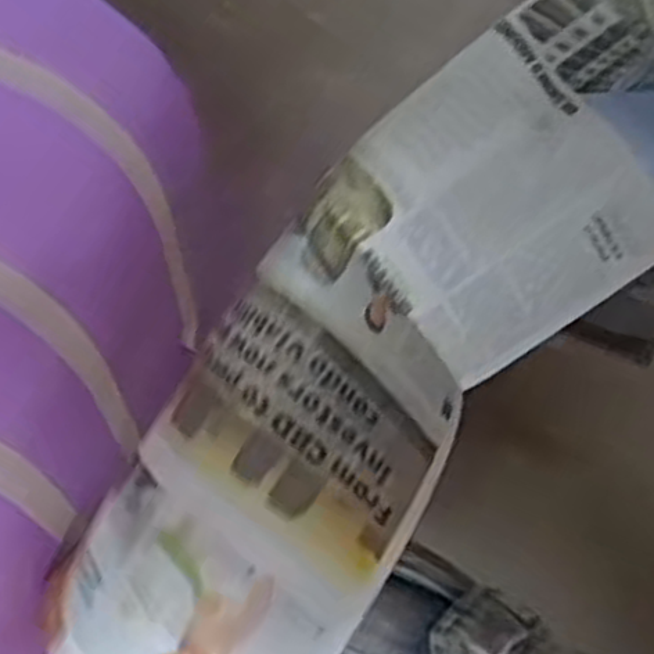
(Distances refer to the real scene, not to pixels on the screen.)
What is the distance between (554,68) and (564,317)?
132 mm

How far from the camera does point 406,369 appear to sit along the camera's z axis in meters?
0.521

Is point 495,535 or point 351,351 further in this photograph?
point 495,535

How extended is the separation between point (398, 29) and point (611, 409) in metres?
0.536

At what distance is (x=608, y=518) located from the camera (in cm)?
88.0

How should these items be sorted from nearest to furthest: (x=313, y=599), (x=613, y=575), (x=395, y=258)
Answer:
1. (x=313, y=599)
2. (x=395, y=258)
3. (x=613, y=575)

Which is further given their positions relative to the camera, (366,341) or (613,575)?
(613,575)

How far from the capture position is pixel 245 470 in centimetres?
47.2

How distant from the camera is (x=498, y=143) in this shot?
508 mm

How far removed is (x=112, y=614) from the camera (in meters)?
0.474

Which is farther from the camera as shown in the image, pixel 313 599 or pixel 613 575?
pixel 613 575

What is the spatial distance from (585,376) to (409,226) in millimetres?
463

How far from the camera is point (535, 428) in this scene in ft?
2.901

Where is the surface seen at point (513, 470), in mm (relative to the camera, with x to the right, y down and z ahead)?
(159, 122, 881)

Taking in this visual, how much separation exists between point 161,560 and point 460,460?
445 mm

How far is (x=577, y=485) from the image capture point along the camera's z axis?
881 millimetres

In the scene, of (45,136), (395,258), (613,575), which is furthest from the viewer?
(613,575)

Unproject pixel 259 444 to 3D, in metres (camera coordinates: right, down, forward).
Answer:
(-0.032, 0.055, 0.473)

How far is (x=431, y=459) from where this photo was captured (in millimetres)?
514

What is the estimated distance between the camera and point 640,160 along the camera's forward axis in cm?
53.6

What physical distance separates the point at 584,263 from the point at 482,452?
36.7 cm

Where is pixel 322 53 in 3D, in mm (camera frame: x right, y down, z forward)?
(-6, -335, 1207)

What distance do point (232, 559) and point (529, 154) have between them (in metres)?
0.250
